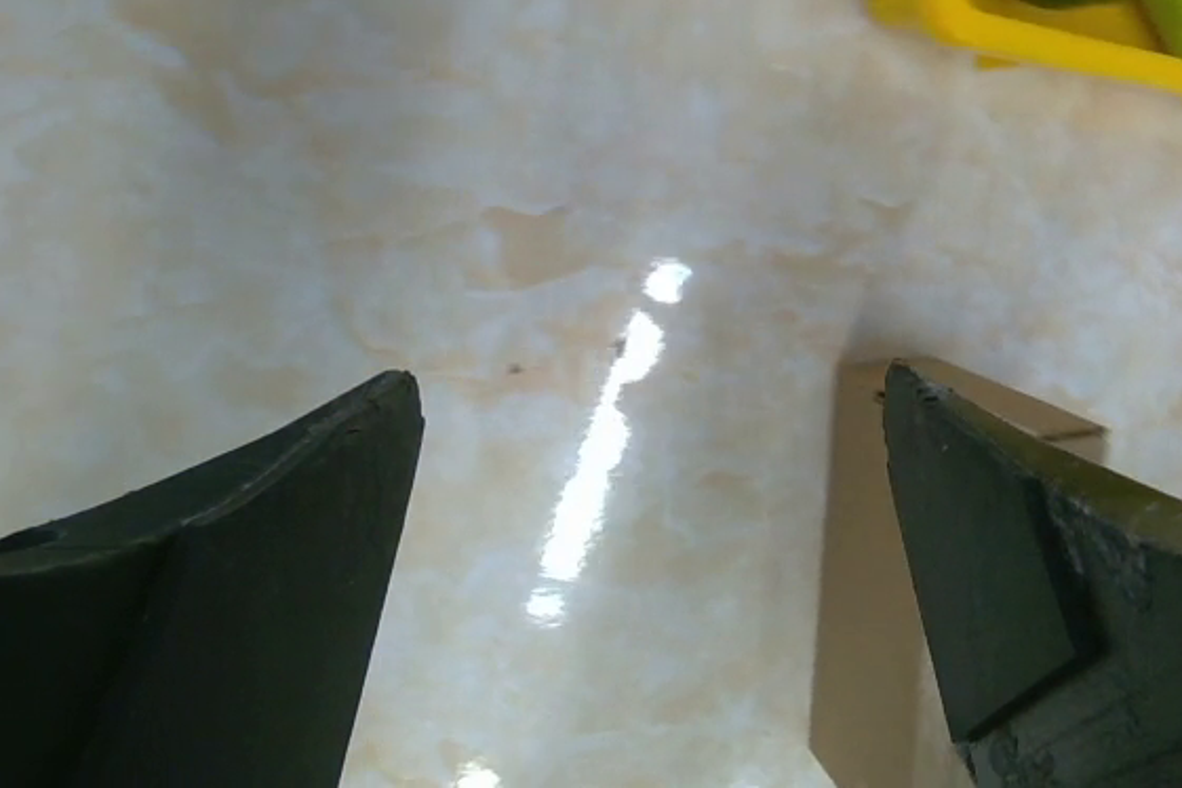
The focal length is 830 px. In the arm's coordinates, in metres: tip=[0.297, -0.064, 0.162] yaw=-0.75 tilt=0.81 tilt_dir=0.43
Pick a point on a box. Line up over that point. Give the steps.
Box: pixel (862, 622)
Going straight down, the gripper lands at: (492, 284)
Gap right in the picture ≈ 0.139 m
Gap up in the picture ≈ -0.141 m
Picture right, in the arm's axes = (cos(yaw), sin(yaw)) = (cos(-0.75), sin(-0.75)) = (0.732, -0.682)
Picture up, in the arm's axes = (-sin(yaw), cos(yaw)) = (0.682, 0.732)
Move = gap right · picture right + gap up · picture up = 0.139 · (0.732, -0.682) + (-0.141) · (0.682, 0.732) = (0.006, -0.198) m
New position = tip + move = (0.297, -0.064) + (0.006, -0.198) = (0.303, -0.262) m
Distance to move = √(0.006² + (-0.198)²) = 0.198 m
Lined up before moving (within 0.02 m)? 0.198 ≥ 0.02, so no
